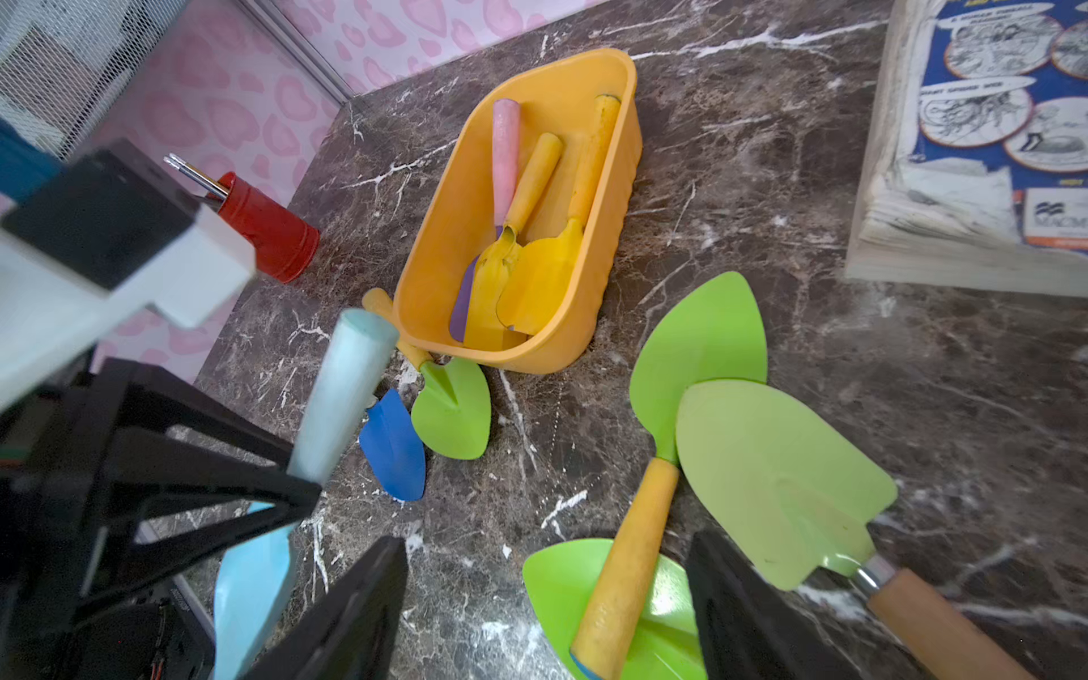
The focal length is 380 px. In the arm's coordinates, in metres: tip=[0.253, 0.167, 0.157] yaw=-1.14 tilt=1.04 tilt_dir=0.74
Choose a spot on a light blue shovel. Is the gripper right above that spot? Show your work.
Light blue shovel: pixel (349, 386)
Going straight down, the gripper lands at: (656, 563)
Error right in the picture: about -0.093 m
Error up in the picture: about 0.060 m
Picture right, in the arm's axes = (cos(yaw), sin(yaw)) = (cos(-1.14), sin(-1.14)) = (0.418, -0.909)
Picture up, in the arm's axes = (-sin(yaw), cos(yaw)) = (0.909, 0.418)
Move = error right * picture right + error up * picture up = -0.093 * (0.418, -0.909) + 0.060 * (0.909, 0.418) = (0.016, 0.110) m
New position = tip + move = (0.253, 0.167) + (0.016, 0.110) = (0.269, 0.277) m
Distance to move = sqrt(0.016^2 + 0.110^2) = 0.111 m
Lined up (within 0.02 m)? 0.111 >= 0.02, so no
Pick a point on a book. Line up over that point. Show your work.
Book: pixel (972, 192)
Going straight down, the gripper lands at: (656, 563)
Error right in the picture: about 0.166 m
Error up in the picture: about 0.136 m
Picture right, in the arm's axes = (cos(yaw), sin(yaw)) = (cos(-1.14), sin(-1.14)) = (0.418, -0.909)
Picture up, in the arm's axes = (-sin(yaw), cos(yaw)) = (0.909, 0.418)
Move = error right * picture right + error up * picture up = 0.166 * (0.418, -0.909) + 0.136 * (0.909, 0.418) = (0.193, -0.094) m
New position = tip + move = (0.253, 0.167) + (0.193, -0.094) = (0.446, 0.073) m
Distance to move = sqrt(0.193^2 + (-0.094)^2) = 0.215 m
Lined up to begin with (within 0.02 m)? 0.215 >= 0.02, so no
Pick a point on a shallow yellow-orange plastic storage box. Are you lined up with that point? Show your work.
Shallow yellow-orange plastic storage box: pixel (557, 90)
Going straight down, the gripper lands at: (656, 563)
Error right in the picture: about -0.028 m
Error up in the picture: about 0.337 m
Picture right, in the arm's axes = (cos(yaw), sin(yaw)) = (cos(-1.14), sin(-1.14)) = (0.418, -0.909)
Picture up, in the arm's axes = (-sin(yaw), cos(yaw)) = (0.909, 0.418)
Move = error right * picture right + error up * picture up = -0.028 * (0.418, -0.909) + 0.337 * (0.909, 0.418) = (0.295, 0.166) m
New position = tip + move = (0.253, 0.167) + (0.295, 0.166) = (0.548, 0.333) m
Distance to move = sqrt(0.295^2 + 0.166^2) = 0.338 m
Lined up (within 0.02 m)? 0.338 >= 0.02, so no
